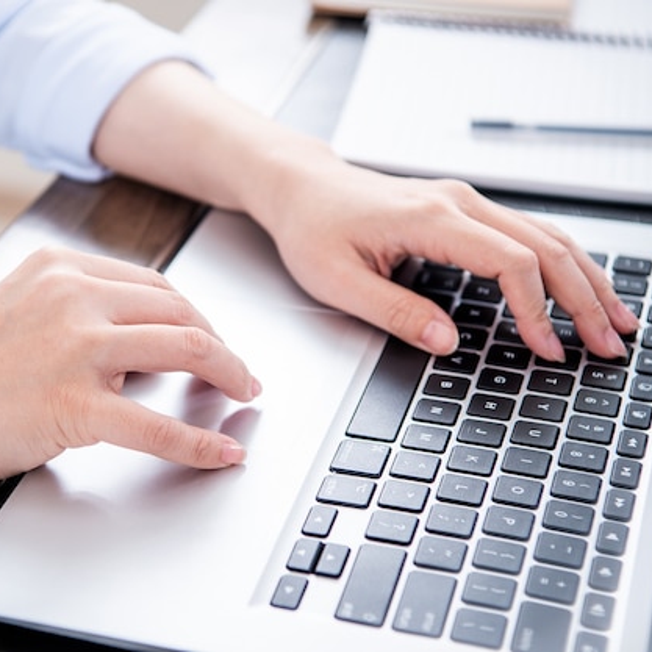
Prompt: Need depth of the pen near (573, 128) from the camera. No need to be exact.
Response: About 1279 mm

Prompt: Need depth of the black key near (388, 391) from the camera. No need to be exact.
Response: About 1058 mm

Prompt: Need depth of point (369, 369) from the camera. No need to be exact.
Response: About 1084 mm

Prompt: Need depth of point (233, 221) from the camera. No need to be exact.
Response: About 1244 mm

